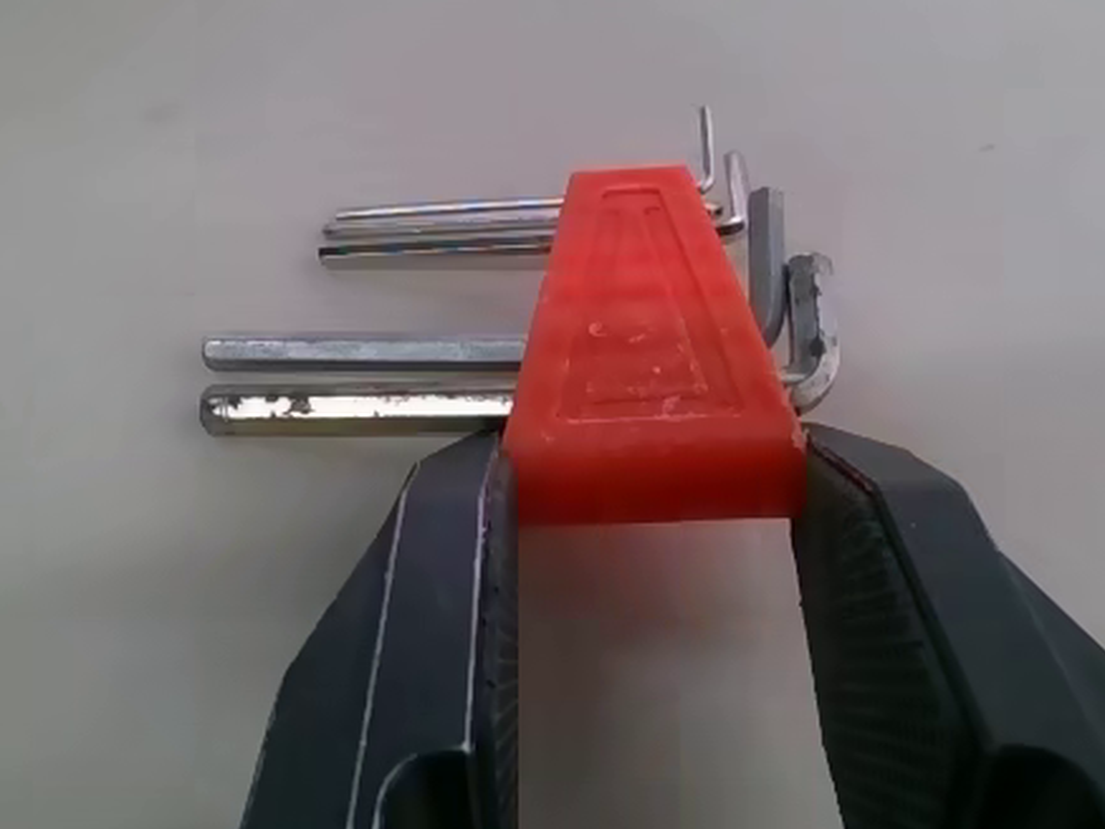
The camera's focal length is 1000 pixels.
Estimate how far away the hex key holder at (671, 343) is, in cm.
9.8
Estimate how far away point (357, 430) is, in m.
0.11
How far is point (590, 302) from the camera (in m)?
0.11
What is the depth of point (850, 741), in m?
0.07
